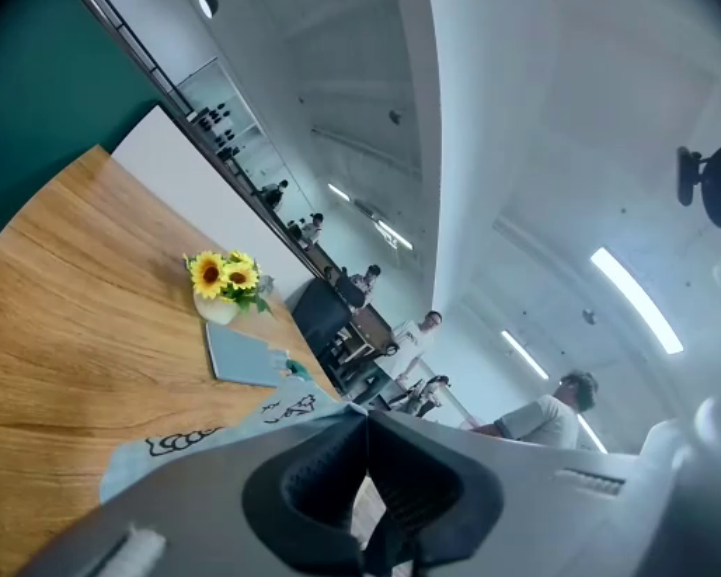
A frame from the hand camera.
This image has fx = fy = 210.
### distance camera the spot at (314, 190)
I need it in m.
5.825 metres

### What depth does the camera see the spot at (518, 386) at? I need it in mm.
3625 millimetres

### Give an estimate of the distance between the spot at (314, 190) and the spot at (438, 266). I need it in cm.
470.6 centimetres

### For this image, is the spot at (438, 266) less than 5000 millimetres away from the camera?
Yes

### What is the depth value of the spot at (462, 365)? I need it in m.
4.164 metres

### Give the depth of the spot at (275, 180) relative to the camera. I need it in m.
5.374 metres

